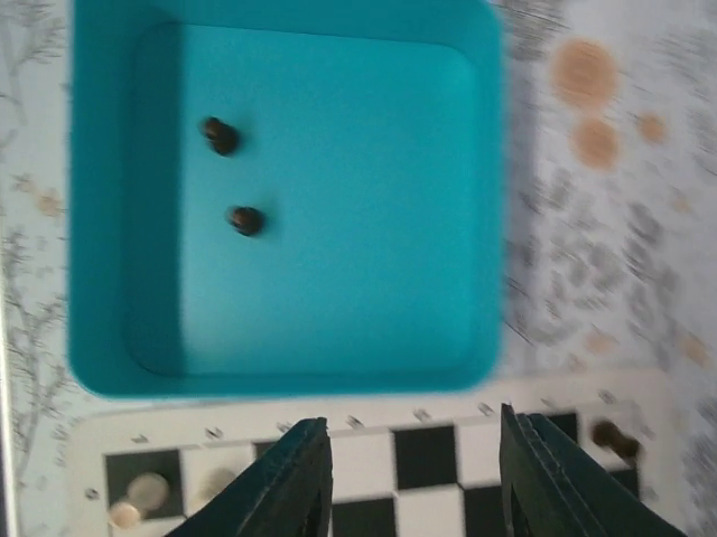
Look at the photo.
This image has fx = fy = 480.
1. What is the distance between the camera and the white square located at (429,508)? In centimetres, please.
26.8 centimeters
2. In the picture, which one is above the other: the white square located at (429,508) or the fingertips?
the fingertips
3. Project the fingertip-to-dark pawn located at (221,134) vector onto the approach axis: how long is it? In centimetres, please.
16.5 centimeters
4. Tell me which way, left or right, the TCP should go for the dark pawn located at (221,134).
left
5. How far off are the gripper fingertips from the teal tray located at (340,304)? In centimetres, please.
17.2 centimeters
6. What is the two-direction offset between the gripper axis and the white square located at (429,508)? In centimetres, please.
0.2 centimeters right and 16.3 centimeters down
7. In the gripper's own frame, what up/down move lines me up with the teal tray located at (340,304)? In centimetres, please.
5.6 centimeters down
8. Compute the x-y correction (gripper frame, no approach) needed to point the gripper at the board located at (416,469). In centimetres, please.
0.6 centimeters left and 14.2 centimeters down
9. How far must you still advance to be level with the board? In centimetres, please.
12.3 centimeters
